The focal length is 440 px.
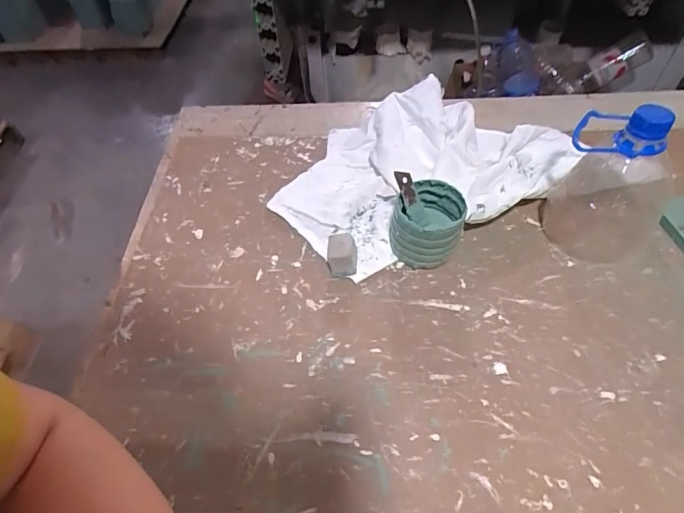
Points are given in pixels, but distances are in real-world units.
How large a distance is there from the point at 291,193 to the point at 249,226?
61mm

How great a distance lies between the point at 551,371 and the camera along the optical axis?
369mm

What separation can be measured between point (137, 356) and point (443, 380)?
275 mm

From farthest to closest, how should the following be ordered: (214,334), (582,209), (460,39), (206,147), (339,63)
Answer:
1. (339,63)
2. (460,39)
3. (206,147)
4. (582,209)
5. (214,334)

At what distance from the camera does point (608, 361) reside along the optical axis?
14.63 inches

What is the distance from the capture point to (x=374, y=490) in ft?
1.056

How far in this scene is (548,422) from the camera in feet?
1.131

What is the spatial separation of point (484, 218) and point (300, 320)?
20.9 cm

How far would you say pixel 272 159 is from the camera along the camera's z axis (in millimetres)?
574

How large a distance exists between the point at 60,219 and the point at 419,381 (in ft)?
7.213

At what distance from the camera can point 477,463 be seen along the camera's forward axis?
12.99 inches

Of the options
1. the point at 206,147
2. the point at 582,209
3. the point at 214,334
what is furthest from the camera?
the point at 206,147

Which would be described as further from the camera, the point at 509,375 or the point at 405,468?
the point at 509,375

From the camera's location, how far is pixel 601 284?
0.417 metres

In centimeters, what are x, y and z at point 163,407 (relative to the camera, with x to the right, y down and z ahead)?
(-15.0, 12.6, 36.8)

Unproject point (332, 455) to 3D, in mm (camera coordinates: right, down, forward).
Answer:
(-7, 154, 339)

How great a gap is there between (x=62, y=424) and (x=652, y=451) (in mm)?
410

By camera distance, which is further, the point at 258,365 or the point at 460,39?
the point at 460,39

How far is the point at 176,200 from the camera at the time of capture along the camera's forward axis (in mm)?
536

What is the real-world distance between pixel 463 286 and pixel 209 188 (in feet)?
1.065

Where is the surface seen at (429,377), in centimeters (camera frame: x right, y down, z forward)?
(7.5, 10.3, 37.4)

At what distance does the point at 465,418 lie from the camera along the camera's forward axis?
35.1 centimetres

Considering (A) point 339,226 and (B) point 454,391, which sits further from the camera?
(A) point 339,226
